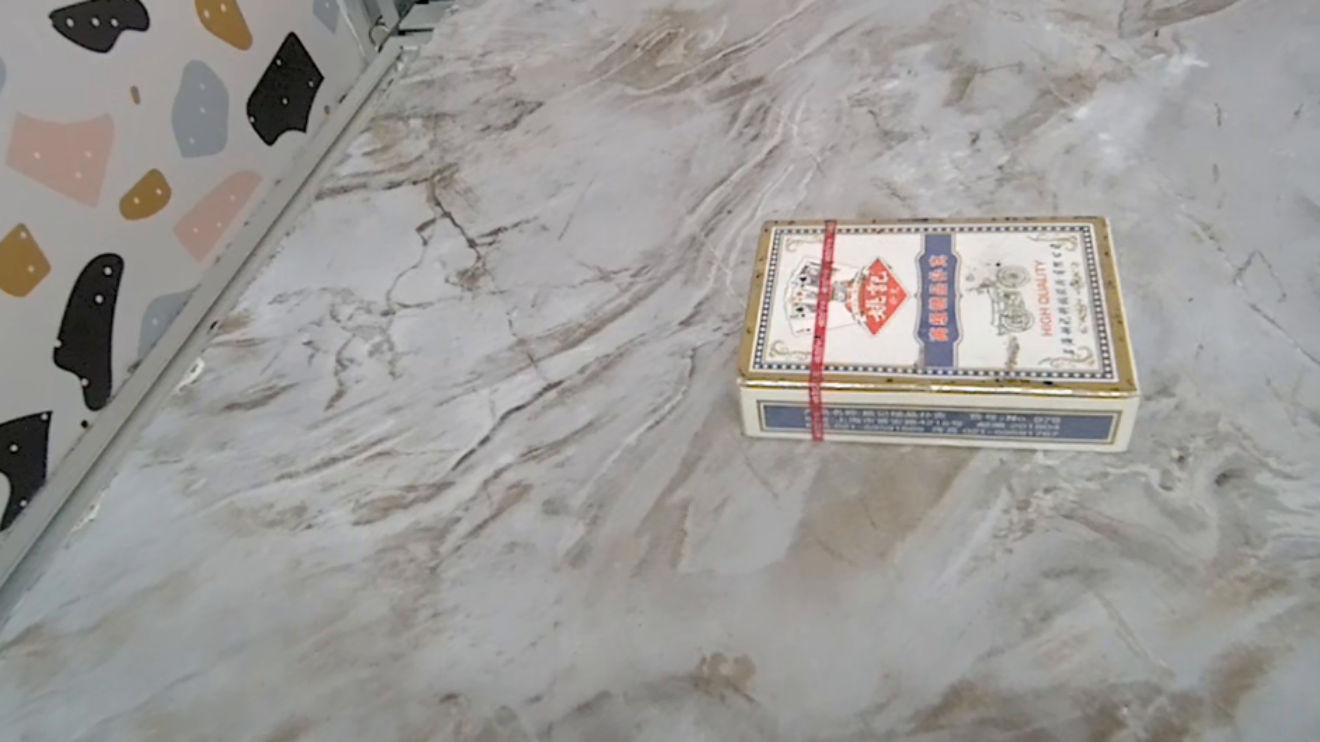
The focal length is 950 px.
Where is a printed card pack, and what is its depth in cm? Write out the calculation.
Location: (937, 328)
Edge pixels: (749, 325), (1126, 334)
Size in the image = √((1126 − 749)² + (334 − 325)²) = 377 px
Physical size ≈ 8.6 cm
Depth = focal length × physical size / size in the image = 950 × 8.6 / 377 = 21.7 cm
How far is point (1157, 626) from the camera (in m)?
0.187
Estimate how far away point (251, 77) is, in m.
0.429
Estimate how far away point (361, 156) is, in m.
0.358
